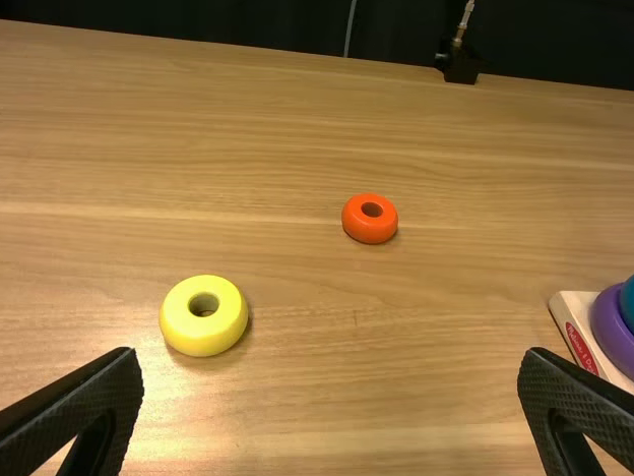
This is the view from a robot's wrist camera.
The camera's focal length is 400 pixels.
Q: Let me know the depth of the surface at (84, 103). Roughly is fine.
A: 40 centimeters.
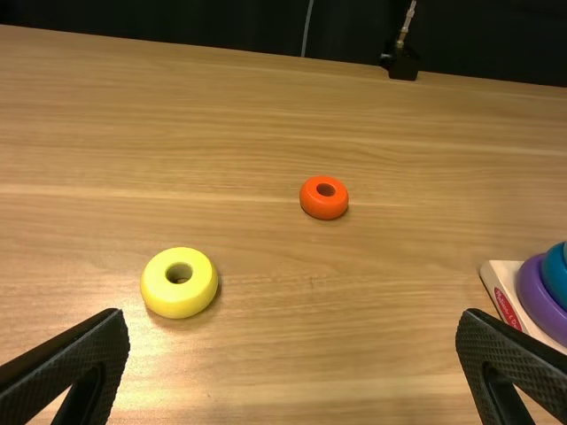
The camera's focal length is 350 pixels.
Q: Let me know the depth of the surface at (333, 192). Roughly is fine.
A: 31 centimeters.
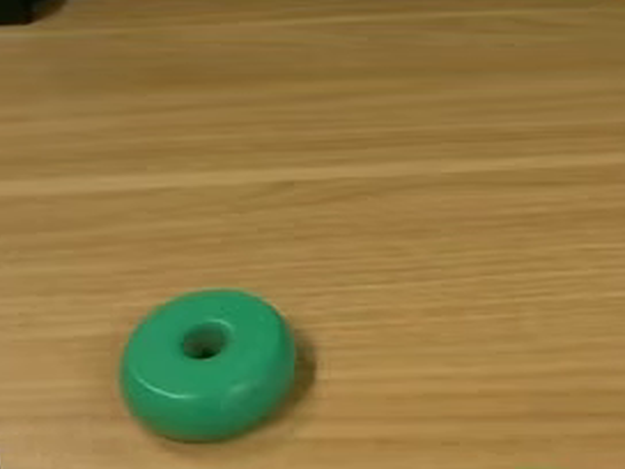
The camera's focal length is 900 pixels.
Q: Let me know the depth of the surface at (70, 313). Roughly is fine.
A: 36 centimeters.
